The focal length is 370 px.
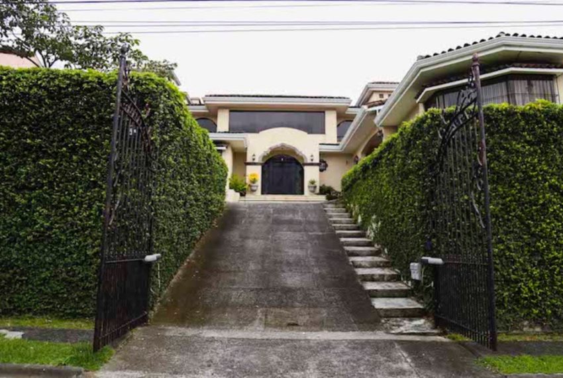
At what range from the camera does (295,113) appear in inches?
825

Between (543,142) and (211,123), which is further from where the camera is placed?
(211,123)

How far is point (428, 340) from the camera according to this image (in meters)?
4.53

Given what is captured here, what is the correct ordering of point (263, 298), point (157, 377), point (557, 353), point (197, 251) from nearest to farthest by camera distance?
1. point (157, 377)
2. point (557, 353)
3. point (263, 298)
4. point (197, 251)

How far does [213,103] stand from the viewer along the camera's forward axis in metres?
20.2

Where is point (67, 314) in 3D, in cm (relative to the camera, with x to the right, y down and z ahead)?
(-281, 165, 490)

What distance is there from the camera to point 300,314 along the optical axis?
536 cm

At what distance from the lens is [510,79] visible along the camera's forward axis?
8133mm

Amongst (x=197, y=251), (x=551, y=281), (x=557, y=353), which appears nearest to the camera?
(x=557, y=353)

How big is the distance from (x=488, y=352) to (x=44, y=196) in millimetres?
5773

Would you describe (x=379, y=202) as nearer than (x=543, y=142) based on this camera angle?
No

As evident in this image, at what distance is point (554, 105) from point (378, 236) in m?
3.88

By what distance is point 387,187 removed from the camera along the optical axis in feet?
23.4

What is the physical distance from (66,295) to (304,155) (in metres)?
14.0

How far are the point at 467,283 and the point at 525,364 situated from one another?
3.11 feet

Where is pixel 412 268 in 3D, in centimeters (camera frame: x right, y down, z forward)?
(191, 115, 542)

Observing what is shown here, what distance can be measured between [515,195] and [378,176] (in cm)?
313

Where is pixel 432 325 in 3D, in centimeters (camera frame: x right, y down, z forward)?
(204, 183, 504)

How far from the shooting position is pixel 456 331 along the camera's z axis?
455 centimetres

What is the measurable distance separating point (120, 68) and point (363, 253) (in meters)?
5.80

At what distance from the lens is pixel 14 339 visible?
405cm

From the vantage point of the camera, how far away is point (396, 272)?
6637 mm
